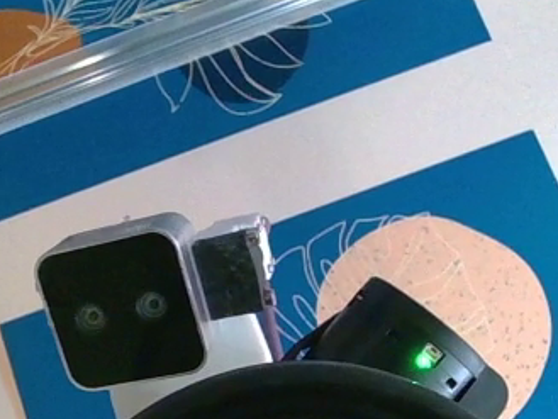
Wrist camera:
depth to the surface at (63, 407) (cm):
66.0
depth at the surface at (153, 221) (cm):
18.0
the surface at (141, 341) distance from the surface at (153, 221) (cm):
3.3
nearer of the surface at (39, 312) and the surface at (107, 251):
surface at (107, 251)
the surface at (260, 277) depth value (cm):
18.7
the surface at (536, 302) vs the surface at (141, 341) depth delta (cm):
53.1
the surface at (63, 407) distance from the surface at (39, 312) (cm):
10.5
